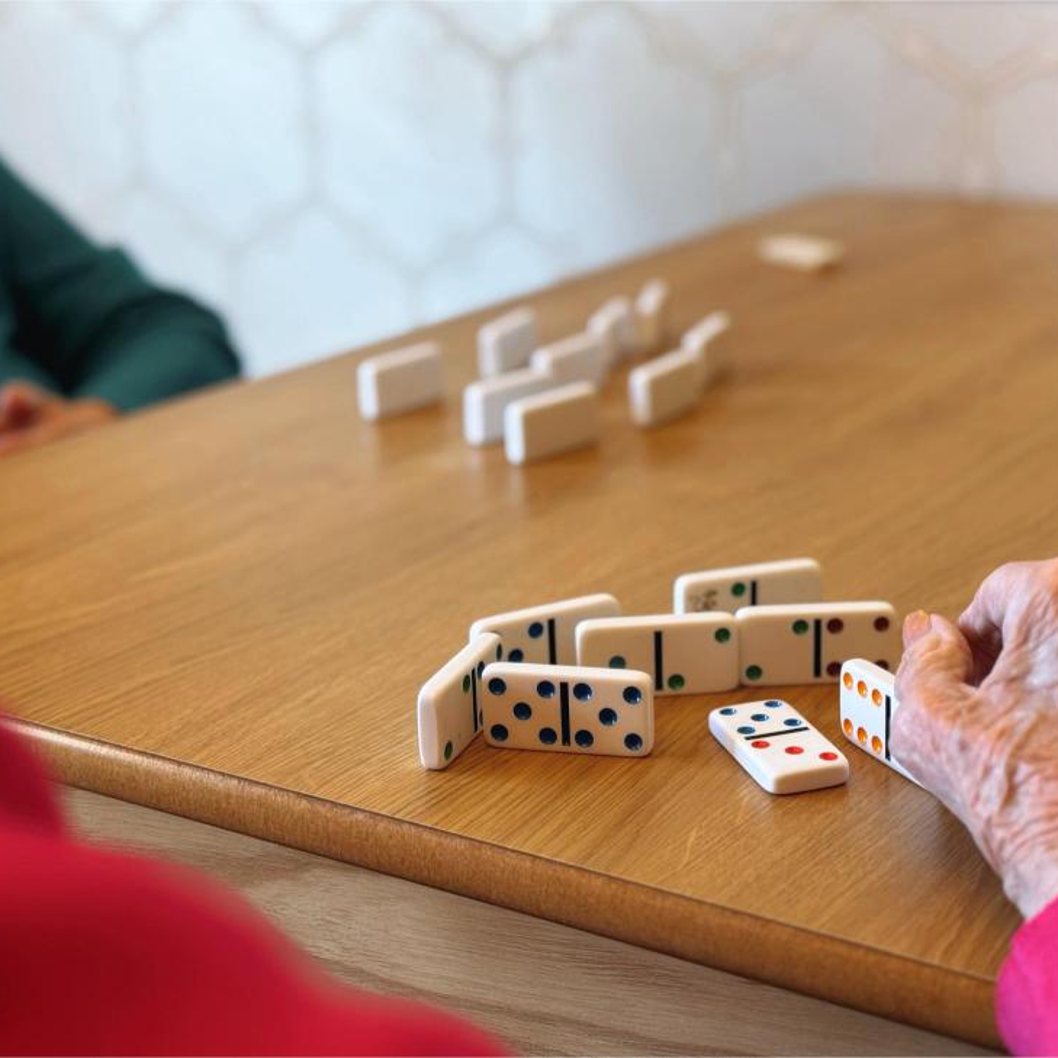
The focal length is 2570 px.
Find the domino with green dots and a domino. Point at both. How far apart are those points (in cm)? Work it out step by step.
Domino with green dots: at (814, 640), depth ≈ 76.8 cm
Domino: at (568, 708), depth ≈ 73.0 cm
Gap in the image plane ≈ 7.4 cm
Depth gap = 76.8 - 73.0 = 3.8 cm
Total distance = sqrt(gap in the image plane^2 + depth gap^2) = sqrt(7.4^2 + 3.8^2) = 8.3 cm
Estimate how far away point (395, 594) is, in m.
0.841
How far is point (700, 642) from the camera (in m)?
0.763
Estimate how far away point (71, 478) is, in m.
0.967
